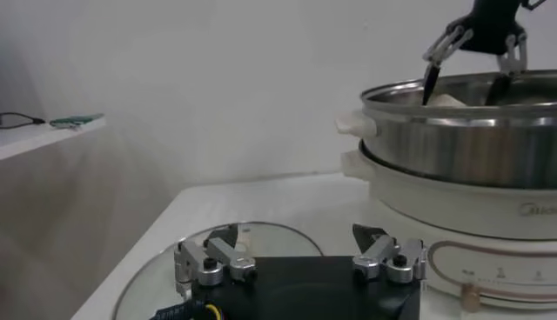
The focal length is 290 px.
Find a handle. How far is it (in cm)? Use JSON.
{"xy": [354, 123], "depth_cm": 34.0}
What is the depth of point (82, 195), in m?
0.77
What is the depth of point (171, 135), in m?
0.71
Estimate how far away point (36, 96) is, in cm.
69.3
